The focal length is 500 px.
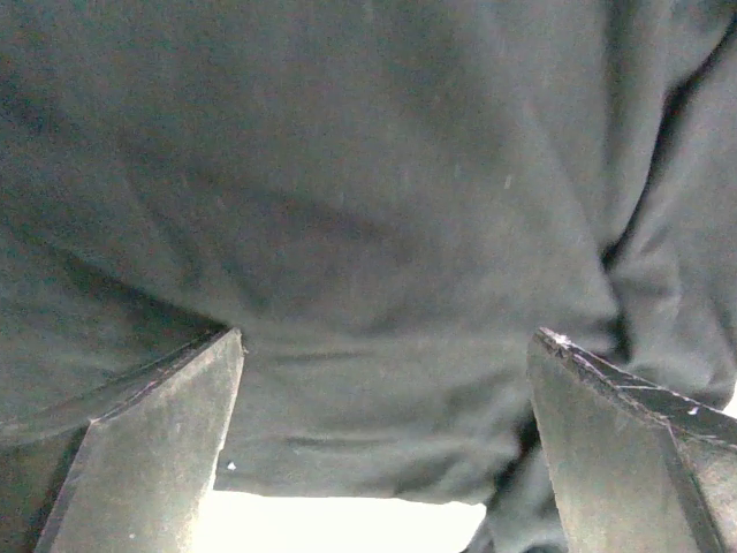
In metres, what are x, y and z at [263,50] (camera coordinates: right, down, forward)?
(-0.025, -0.054, 0.118)

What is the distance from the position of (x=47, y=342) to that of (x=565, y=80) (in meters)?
0.170

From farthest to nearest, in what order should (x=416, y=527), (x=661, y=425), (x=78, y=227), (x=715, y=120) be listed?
(x=416, y=527) > (x=715, y=120) > (x=78, y=227) > (x=661, y=425)

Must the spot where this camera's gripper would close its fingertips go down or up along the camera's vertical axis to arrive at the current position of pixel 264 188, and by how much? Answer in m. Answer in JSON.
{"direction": "up", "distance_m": 0.043}

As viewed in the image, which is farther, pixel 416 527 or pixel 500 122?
pixel 416 527

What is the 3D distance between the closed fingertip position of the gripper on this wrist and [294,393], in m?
0.043

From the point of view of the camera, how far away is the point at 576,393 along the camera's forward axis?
0.107 m

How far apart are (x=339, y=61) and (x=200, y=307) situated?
0.252ft

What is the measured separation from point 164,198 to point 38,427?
65 mm

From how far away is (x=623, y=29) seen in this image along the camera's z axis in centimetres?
15.4

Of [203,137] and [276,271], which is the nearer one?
[203,137]

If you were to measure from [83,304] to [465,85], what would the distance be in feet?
0.394

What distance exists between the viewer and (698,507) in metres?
0.065

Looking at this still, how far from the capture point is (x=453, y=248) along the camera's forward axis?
0.168 metres

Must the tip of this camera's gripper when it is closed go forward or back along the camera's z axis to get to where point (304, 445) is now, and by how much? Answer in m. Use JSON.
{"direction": "forward", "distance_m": 0.039}

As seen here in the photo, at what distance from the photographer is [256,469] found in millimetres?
185

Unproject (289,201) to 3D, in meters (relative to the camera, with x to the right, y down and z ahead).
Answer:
(-0.022, -0.021, 0.139)

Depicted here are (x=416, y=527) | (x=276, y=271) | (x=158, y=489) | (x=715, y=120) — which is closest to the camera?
(x=158, y=489)

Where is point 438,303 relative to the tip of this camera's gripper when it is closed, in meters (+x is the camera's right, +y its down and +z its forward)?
(0.021, -0.010, 0.024)

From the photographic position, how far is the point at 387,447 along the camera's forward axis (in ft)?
0.682

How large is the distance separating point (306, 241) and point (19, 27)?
3.16 inches

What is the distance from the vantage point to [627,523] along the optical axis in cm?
8.5

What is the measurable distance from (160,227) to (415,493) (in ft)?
0.573

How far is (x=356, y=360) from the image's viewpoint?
0.176 m

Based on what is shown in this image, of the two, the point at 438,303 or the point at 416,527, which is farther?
the point at 416,527

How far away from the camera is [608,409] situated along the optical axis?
0.301 ft

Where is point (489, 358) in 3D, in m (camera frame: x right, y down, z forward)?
(0.051, 0.034, 0.207)
